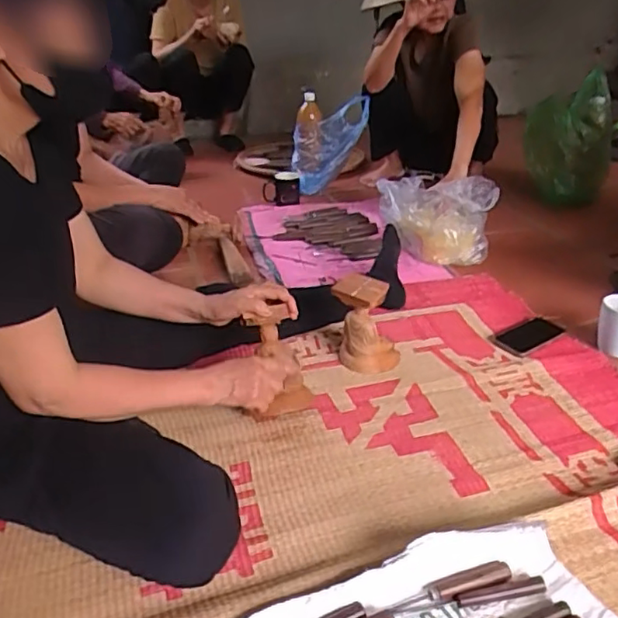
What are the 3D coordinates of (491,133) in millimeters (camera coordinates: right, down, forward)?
(598, -578, 1949)

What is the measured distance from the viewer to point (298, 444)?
0.943m

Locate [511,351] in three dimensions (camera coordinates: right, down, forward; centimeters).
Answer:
(40.4, 8.4, 118.3)

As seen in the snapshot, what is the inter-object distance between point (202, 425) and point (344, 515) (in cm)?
30.0

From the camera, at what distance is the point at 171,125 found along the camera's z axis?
2096 mm

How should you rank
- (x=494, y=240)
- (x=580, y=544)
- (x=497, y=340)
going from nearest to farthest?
(x=580, y=544)
(x=497, y=340)
(x=494, y=240)

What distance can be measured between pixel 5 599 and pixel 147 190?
0.971 m

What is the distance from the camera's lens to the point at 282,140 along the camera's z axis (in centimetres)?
248.7

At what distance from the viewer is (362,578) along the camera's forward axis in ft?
2.247

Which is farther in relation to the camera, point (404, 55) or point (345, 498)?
point (404, 55)

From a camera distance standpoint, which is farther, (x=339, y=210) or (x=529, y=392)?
(x=339, y=210)

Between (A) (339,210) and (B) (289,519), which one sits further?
(A) (339,210)

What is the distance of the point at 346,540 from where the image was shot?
78.3 cm

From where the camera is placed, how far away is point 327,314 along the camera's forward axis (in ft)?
4.070

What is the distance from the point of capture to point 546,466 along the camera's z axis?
0.900 metres

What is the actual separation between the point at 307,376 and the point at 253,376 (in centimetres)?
23.4

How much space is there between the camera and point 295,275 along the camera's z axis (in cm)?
147.1

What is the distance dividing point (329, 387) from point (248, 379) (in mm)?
244

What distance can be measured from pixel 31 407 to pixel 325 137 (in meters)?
1.417

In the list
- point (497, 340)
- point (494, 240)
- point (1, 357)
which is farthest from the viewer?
point (494, 240)

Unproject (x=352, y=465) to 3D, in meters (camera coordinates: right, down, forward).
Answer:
(0.066, 0.240, 0.908)

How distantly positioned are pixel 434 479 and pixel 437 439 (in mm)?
93

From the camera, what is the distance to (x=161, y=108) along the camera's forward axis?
200.7 cm
